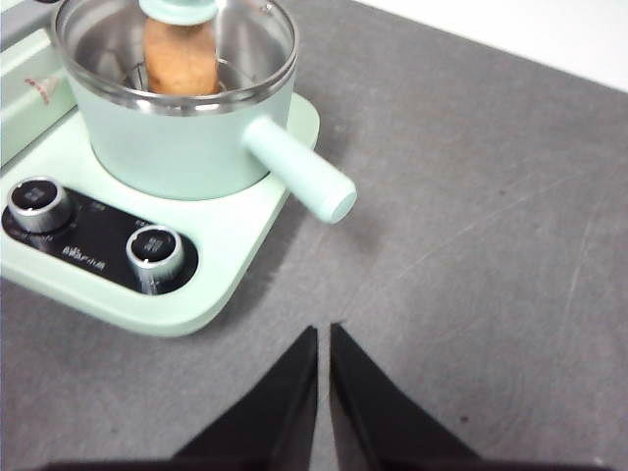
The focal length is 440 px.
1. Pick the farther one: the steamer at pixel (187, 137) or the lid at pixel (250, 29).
lid
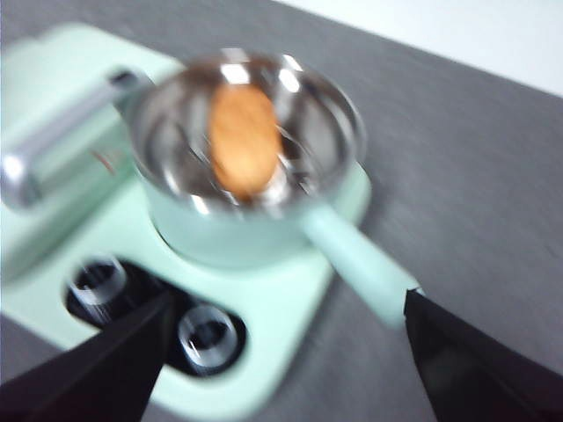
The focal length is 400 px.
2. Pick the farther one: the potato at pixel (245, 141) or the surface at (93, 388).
potato at pixel (245, 141)
